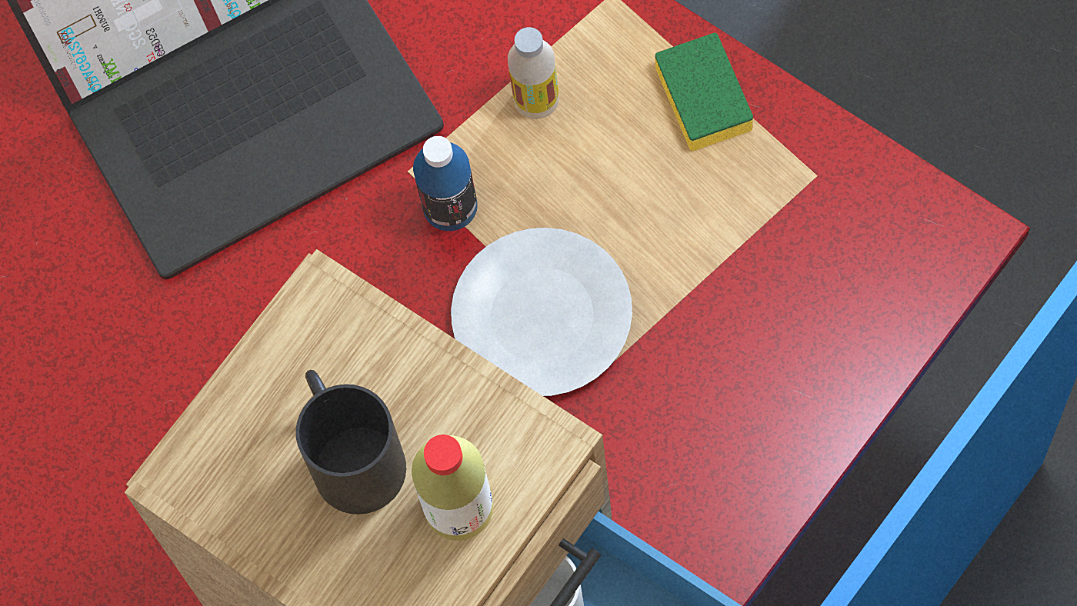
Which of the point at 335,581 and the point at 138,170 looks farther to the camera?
the point at 138,170

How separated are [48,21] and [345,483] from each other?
0.900m

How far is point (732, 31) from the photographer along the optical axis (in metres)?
3.574

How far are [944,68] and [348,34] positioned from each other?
1028 millimetres

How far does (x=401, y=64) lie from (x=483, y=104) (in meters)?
0.104

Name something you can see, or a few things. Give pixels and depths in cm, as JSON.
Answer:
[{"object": "laptop", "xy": [225, 108], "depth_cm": 283.5}, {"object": "mug", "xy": [350, 445], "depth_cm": 217.0}]

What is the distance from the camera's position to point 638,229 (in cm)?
276.3

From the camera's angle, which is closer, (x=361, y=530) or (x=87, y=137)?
(x=361, y=530)

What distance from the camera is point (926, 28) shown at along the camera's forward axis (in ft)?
11.670

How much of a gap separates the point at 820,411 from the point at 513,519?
2.046ft

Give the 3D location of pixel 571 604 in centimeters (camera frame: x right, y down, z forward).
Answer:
(2.9, 26.8, 225.3)

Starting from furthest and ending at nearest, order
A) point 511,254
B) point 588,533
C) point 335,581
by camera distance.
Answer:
point 511,254 → point 588,533 → point 335,581

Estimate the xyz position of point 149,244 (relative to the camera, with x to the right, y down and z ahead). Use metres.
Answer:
(-0.425, -0.064, 2.779)

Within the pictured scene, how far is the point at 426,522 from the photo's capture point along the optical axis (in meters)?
2.144

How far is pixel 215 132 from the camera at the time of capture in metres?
2.824

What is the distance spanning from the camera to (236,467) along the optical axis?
7.129 feet

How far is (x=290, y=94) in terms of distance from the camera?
2836 mm

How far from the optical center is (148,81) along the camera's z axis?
9.364 ft
